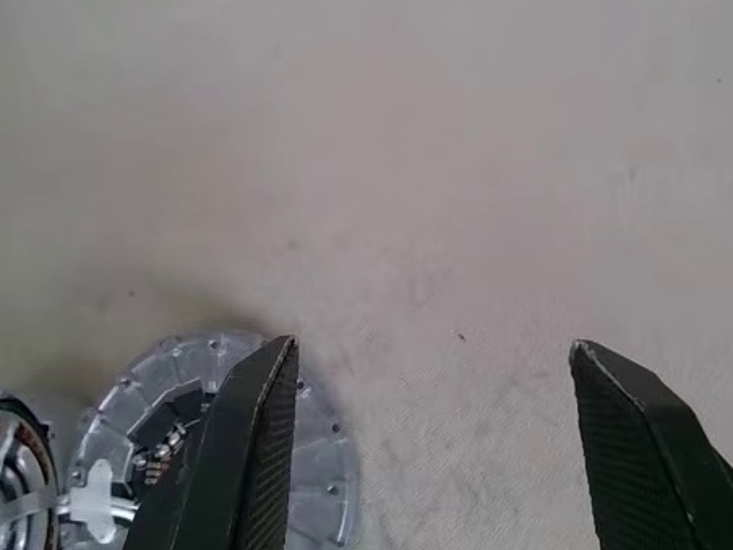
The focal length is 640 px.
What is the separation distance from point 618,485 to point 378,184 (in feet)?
0.508

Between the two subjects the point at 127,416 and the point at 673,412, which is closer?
the point at 673,412

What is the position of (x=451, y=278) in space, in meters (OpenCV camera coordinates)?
(0.027, 0.001, 0.207)

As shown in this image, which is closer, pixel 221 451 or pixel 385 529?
pixel 221 451

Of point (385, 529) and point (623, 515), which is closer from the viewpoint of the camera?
point (623, 515)

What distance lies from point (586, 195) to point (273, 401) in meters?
0.140

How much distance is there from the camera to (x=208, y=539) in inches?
2.59

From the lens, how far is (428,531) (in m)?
0.192

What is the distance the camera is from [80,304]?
242mm

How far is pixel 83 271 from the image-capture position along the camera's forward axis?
0.803 feet

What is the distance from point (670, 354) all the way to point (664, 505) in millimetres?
111

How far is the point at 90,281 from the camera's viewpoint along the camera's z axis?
24.3 centimetres

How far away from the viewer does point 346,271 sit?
224 millimetres

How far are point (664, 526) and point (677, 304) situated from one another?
0.383 feet

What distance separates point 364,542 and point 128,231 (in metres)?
0.143

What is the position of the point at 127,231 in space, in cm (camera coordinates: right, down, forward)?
(-9.2, -1.7, 24.5)

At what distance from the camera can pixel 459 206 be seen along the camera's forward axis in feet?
0.695

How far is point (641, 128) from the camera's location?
19.3cm

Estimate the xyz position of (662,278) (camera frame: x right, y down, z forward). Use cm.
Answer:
(8.3, 0.1, 18.0)

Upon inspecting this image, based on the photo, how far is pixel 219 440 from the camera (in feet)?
0.251

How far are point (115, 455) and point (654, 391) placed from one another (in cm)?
16.3
